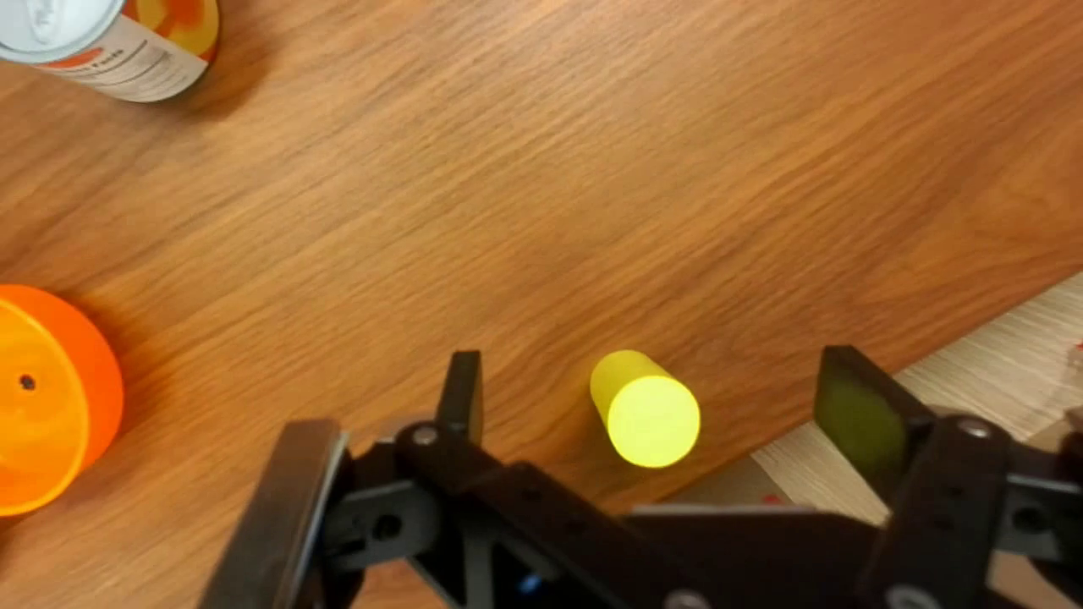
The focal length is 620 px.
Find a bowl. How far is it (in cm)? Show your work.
Location: (100, 397)
Endpoints: (62, 299), (62, 493)
Apparent size = 493 - 299 = 194 px
Actual size ≈ 7.5 cm
Depth = focal length * actual size / apparent size = 620 * 7.5 / 194 = 24.0 cm
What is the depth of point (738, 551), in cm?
8.8
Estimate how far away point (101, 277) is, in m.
0.262
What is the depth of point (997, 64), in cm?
25.2
